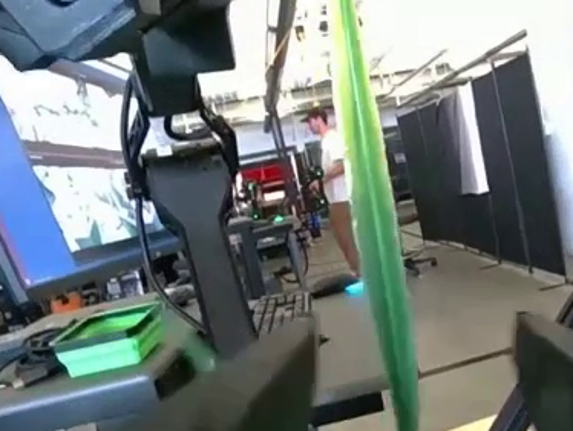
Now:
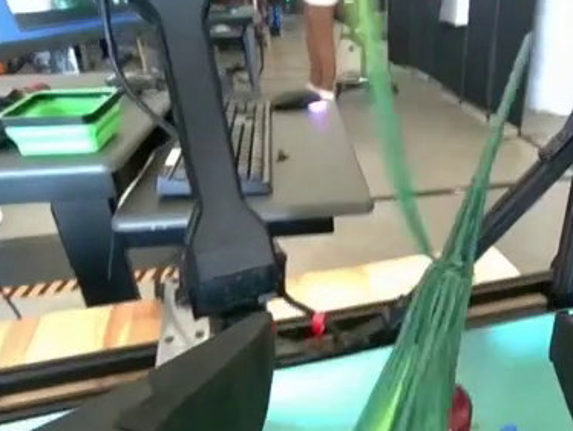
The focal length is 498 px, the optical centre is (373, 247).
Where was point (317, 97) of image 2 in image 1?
[354, 280]
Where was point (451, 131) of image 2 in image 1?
[496, 290]
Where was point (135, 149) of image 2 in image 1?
[178, 355]
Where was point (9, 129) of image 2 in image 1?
[60, 354]
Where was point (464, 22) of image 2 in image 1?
[486, 189]
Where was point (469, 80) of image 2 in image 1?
[503, 240]
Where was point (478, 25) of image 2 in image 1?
[499, 189]
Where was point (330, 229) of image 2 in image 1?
[379, 408]
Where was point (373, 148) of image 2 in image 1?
[422, 320]
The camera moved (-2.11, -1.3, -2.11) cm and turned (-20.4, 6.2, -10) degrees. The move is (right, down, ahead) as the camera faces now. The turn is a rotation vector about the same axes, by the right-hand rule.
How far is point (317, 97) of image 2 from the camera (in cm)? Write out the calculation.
Match in image 1: (354, 280)
Lens distortion: small
Corrected for the turn = (354, 280) rotated by (20.4, -6.2, 10) degrees = (308, 90)
Shift in x = 308 - 317 = -9 px, too small to triangulate
Depth by eye ≈ 113.8 cm
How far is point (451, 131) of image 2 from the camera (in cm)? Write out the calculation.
Match in image 1: (496, 290)
Lens distortion: small
Corrected for the turn = (496, 290) rotated by (20.4, -6.2, 10) degrees = (449, 128)
Shift in y = 128 - 131 = -3 px, too small to triangulate
Depth by eye ≈ 375.0 cm
